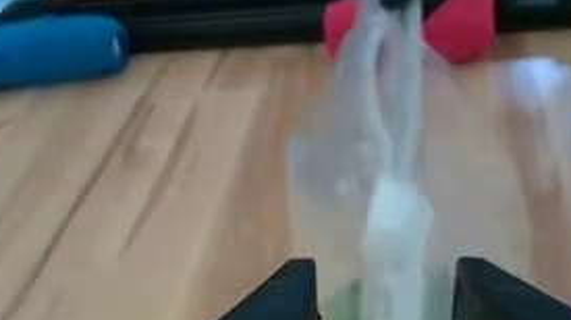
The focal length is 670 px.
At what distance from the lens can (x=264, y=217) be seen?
35.3 cm

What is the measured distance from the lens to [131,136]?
441mm

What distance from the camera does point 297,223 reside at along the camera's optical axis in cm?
34.4

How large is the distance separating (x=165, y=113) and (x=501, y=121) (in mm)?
218

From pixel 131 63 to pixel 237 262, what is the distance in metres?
0.26

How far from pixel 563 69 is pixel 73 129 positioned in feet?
1.06

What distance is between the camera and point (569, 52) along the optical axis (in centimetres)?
43.6

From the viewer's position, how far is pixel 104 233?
0.36 meters

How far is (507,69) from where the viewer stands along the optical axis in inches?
17.01

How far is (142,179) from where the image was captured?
1.305 ft

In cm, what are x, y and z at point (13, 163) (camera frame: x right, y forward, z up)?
(-17.4, 43.6, -0.2)

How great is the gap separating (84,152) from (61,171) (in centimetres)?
2.1

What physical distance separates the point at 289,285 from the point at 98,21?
1.485 feet

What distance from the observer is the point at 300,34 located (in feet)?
1.65

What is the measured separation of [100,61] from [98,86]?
0.02 meters

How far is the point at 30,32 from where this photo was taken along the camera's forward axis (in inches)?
20.06

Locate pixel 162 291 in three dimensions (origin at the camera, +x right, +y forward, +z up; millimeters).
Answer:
(-58, 320, -63)

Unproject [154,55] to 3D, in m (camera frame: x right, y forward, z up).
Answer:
(-0.102, 0.533, 0.082)
